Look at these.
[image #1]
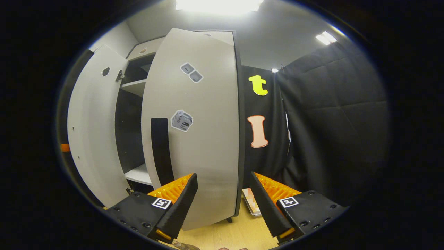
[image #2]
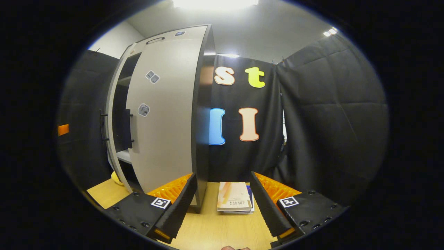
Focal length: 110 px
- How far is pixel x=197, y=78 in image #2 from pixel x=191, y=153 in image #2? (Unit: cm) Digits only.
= 27.3
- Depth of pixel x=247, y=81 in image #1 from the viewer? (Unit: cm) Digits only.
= 96.5
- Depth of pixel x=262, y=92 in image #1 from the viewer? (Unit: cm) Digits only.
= 99.2
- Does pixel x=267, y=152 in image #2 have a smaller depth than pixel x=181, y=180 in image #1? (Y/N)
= N.
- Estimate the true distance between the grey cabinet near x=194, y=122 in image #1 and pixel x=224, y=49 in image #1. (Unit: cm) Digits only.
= 30.5
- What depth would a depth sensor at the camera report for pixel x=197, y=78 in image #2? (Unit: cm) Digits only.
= 30.3
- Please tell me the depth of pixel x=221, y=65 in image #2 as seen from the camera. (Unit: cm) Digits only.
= 85.8
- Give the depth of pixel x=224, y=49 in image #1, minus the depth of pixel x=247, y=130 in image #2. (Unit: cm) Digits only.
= -60.0
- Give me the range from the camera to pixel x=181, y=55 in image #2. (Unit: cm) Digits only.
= 27.9
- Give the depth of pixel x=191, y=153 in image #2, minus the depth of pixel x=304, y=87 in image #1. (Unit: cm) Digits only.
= -35.0
